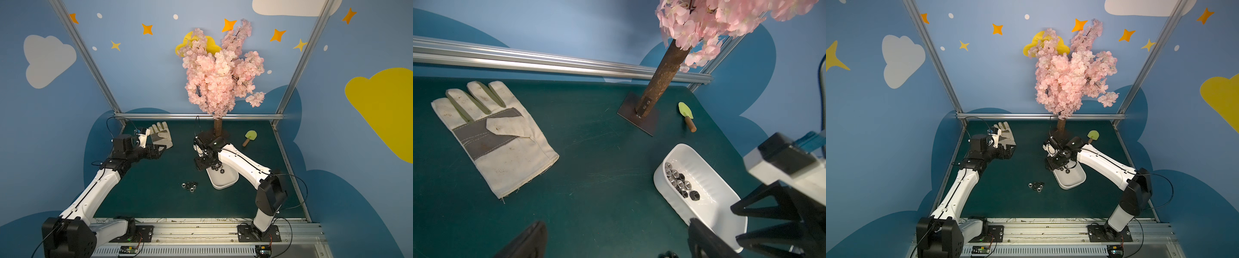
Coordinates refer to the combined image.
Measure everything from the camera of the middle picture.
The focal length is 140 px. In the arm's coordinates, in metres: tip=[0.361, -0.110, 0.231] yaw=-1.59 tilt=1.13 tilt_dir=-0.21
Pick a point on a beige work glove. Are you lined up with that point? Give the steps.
Beige work glove: pixel (495, 133)
Going straight down, the gripper lands at: (573, 238)
Error right in the image ≈ -0.185 m
Error up in the image ≈ 0.162 m
Image right, in the arm's axes = (cos(yaw), sin(yaw)) = (cos(-1.59), sin(-1.59)) = (-0.019, -1.000)
Image up, in the arm's axes = (-sin(yaw), cos(yaw)) = (1.000, -0.019)
Move = error right · image right + error up · image up = -0.185 · (-0.019, -1.000) + 0.162 · (1.000, -0.019) = (0.166, 0.182) m
Target = tip + move = (0.361, -0.110) + (0.166, 0.182) = (0.527, 0.072) m
Length of the move = √(0.166² + 0.182²) = 0.246 m
Lined up (within 0.02 m)? 0.246 ≥ 0.02, so no
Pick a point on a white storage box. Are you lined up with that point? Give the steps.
White storage box: pixel (710, 178)
Going straight down, the gripper lands at: (573, 238)
Error right in the image ≈ 0.363 m
Error up in the image ≈ 0.140 m
Image right, in the arm's axes = (cos(yaw), sin(yaw)) = (cos(-1.59), sin(-1.59)) = (-0.019, -1.000)
Image up, in the arm's axes = (-sin(yaw), cos(yaw)) = (1.000, -0.019)
Move = error right · image right + error up · image up = 0.363 · (-0.019, -1.000) + 0.140 · (1.000, -0.019) = (0.133, -0.366) m
Target = tip + move = (0.361, -0.110) + (0.133, -0.366) = (0.494, -0.476) m
Length of the move = √(0.133² + (-0.366)²) = 0.389 m
Lined up (within 0.02 m)? 0.389 ≥ 0.02, so no
